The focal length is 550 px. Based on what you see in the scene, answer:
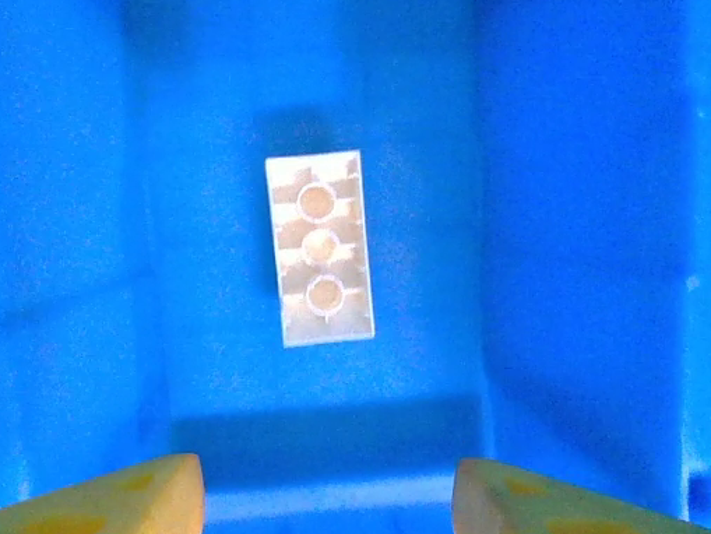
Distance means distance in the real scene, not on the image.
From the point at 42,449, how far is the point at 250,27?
156mm

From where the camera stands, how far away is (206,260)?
203 millimetres

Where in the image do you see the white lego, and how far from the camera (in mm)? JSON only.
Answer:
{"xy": [320, 246], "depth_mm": 188}

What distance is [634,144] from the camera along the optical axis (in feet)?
0.406

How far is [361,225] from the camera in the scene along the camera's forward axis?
188 mm

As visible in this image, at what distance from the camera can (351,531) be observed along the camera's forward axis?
198 mm

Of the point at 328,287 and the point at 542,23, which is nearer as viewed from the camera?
the point at 542,23

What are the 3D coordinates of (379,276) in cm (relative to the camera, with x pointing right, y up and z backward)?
(0.9, -0.4, -21.3)

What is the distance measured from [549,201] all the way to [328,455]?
0.422 ft

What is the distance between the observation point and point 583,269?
0.481ft

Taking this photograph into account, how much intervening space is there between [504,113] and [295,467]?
0.509 ft

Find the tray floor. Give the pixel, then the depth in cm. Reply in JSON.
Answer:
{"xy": [215, 273], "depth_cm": 20.5}

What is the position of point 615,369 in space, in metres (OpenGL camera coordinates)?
(0.063, -0.025, -0.135)

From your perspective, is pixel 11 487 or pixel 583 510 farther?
pixel 11 487

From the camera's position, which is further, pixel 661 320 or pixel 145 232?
pixel 145 232

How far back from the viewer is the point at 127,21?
188 millimetres

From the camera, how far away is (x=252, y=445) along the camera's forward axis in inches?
8.39

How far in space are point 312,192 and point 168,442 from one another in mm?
110

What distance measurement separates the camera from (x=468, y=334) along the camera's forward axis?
0.723 feet
